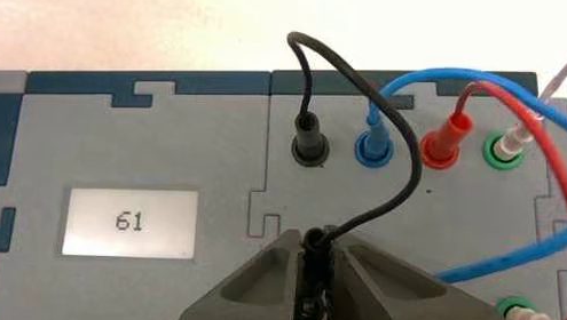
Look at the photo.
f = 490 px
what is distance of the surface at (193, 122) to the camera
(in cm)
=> 19.0 centimetres
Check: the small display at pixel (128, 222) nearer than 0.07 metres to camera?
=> no
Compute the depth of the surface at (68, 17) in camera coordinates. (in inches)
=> 12.2 inches
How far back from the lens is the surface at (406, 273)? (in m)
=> 0.101 metres
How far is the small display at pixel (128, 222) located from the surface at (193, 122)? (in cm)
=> 4.5 centimetres
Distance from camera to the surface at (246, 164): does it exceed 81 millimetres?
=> yes
